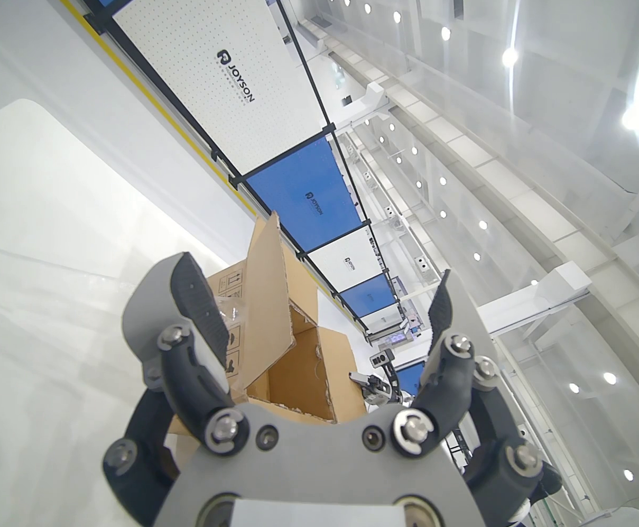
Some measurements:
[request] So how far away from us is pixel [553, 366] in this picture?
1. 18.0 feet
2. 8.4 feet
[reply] 1
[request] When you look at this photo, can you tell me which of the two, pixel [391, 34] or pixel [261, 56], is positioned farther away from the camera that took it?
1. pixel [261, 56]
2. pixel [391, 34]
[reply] 2
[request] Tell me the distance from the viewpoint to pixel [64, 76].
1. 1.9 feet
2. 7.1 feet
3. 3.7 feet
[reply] 3
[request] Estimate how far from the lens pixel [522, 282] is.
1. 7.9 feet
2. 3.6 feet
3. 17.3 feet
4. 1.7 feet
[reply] 3
